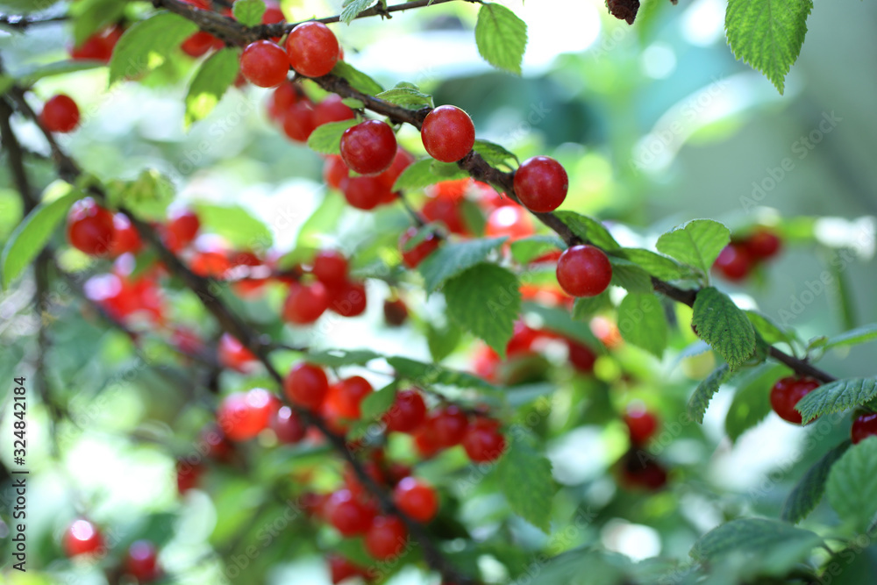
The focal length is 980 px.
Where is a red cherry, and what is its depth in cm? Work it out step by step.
Location: (368, 147)
Endpoints: (342, 158), (395, 135)
Apparent size = √((395 - 342)² + (158 - 135)²) = 58 px
Real size ≈ 1.3 cm
Depth = focal length · real size / apparent size = 980 · 1.3 / 58 = 22.0 cm
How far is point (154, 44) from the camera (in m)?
0.268
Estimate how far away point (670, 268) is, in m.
0.237
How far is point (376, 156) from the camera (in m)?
0.229
